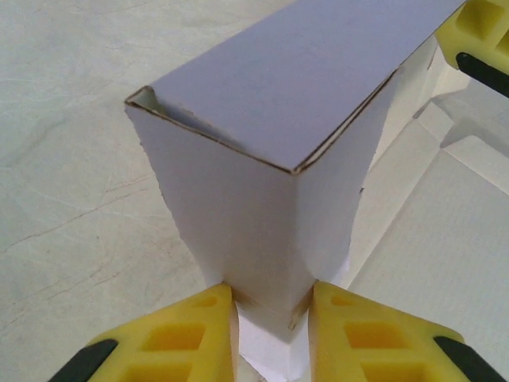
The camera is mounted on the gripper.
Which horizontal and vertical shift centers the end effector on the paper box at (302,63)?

0 cm to the right, 6 cm up.

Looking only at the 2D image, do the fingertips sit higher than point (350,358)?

Yes.

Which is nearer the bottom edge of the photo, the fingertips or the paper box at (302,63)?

The fingertips.

